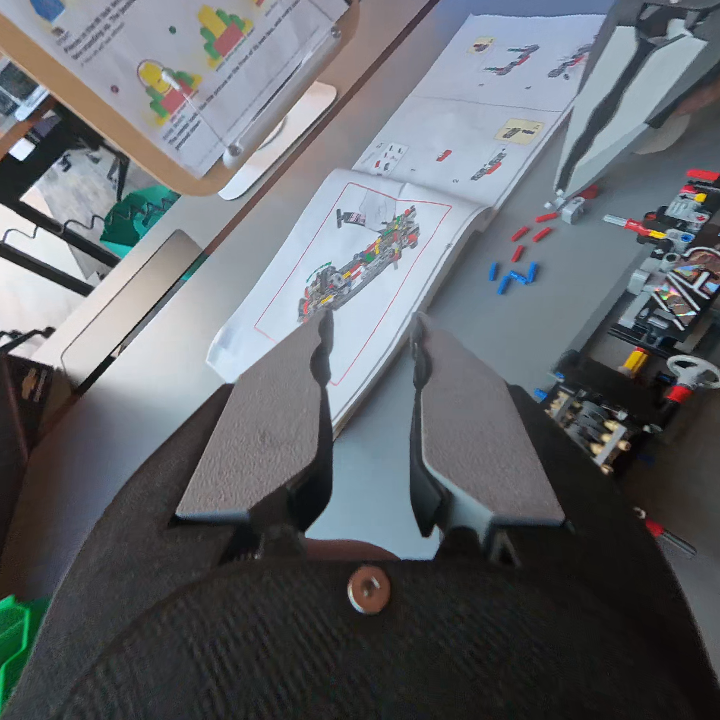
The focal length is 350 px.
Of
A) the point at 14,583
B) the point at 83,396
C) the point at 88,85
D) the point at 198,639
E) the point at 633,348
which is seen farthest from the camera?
the point at 83,396

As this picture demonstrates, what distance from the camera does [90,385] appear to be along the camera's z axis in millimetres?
484

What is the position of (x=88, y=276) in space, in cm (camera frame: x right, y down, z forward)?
(-160.8, -50.8, 212.5)

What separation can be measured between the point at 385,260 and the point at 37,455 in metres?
0.49

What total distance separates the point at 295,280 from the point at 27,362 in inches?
16.03

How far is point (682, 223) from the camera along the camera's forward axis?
21.1 cm

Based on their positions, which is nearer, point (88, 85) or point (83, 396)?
point (88, 85)

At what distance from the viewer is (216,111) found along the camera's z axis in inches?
14.94

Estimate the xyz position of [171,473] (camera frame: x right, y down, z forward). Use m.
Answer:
(-0.038, 0.023, 0.073)

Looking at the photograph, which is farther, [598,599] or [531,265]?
[531,265]

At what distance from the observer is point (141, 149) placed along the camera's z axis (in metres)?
0.37

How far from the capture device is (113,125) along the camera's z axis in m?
0.35

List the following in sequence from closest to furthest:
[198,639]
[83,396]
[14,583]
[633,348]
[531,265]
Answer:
[198,639] → [633,348] → [531,265] → [14,583] → [83,396]

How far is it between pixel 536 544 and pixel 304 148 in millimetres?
530

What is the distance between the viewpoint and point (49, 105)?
3.602ft

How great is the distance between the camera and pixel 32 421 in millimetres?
473

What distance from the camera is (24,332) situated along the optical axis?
6.998ft

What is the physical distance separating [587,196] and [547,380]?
0.16 meters

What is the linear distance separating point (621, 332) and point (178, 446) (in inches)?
8.82

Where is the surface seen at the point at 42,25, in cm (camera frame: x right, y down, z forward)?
(-28.6, -30.5, 31.6)

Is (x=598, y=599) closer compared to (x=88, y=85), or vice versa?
(x=598, y=599)

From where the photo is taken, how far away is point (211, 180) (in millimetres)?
398

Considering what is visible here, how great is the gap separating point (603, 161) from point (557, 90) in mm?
160
